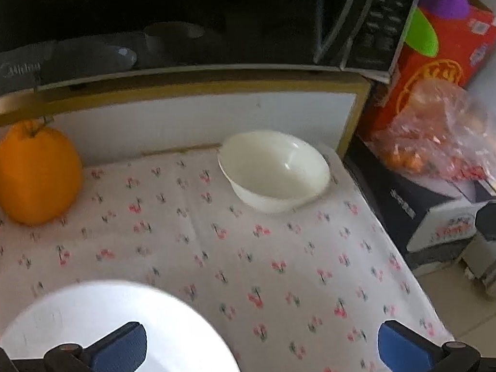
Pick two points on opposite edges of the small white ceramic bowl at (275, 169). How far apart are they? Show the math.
Actual size ≈ 10.0 cm
Edge pixels: (230, 183), (320, 153)
Size in pixels = √((320 - 230)² + (183 - 153)²) = 95 px
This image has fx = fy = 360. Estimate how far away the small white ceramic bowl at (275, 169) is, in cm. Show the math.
Depth = focal length · actual size / size in pixels = 360 · 10.0 / 95 = 37.9 cm
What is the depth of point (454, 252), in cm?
70.7
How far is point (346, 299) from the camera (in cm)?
30.8
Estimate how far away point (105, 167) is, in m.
0.362
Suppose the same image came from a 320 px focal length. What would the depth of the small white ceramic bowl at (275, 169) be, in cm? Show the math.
Depth = focal length · actual size / size in pixels = 320 · 10.0 / 95 = 33.7 cm
